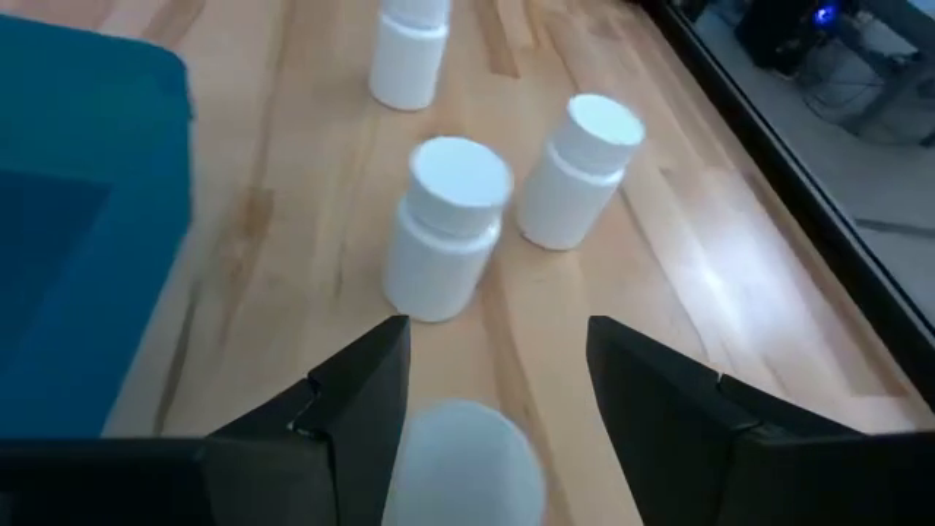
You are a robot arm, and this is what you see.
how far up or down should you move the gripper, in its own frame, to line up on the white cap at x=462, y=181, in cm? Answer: up: 2.4 cm
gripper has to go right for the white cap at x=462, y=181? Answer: no
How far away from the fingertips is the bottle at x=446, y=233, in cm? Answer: roughly 6.4 cm
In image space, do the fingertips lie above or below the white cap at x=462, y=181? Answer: below
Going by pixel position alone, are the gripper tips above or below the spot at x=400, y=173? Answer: below
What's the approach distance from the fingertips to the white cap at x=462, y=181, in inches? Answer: roughly 2.5 in
